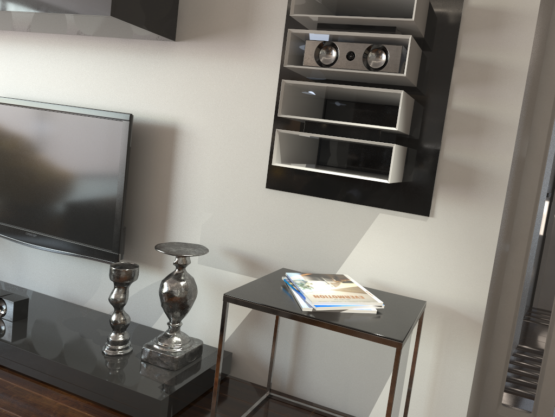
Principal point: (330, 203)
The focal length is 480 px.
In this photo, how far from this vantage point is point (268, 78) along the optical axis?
201 centimetres

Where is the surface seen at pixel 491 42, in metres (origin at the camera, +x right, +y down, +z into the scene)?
(0.58, -0.58, 1.70)

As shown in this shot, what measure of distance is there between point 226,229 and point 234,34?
2.79ft

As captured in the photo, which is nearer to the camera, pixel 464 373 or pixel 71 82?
pixel 464 373

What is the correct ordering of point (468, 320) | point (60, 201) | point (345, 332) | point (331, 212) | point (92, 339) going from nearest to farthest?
point (345, 332), point (468, 320), point (331, 212), point (92, 339), point (60, 201)

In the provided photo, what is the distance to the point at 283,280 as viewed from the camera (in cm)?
179

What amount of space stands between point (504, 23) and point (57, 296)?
2475 mm

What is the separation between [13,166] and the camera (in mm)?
2367

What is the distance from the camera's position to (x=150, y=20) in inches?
78.4

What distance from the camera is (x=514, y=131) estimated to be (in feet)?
5.57

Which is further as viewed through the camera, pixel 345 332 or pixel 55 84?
pixel 55 84

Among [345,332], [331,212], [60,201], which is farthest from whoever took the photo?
[60,201]

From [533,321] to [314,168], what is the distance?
1.13 m

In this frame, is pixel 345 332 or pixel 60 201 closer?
pixel 345 332

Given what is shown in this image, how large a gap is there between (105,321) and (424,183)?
1657mm

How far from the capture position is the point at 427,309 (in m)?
1.84

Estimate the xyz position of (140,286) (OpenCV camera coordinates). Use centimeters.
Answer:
(-92, 40, 232)

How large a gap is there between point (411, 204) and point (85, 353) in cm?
146

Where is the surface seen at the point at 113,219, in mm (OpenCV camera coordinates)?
(-984, 70, 2167)

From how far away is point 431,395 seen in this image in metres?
1.86

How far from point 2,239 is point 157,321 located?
1092mm

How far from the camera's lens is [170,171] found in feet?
7.25

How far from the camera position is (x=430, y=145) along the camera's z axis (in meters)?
1.79
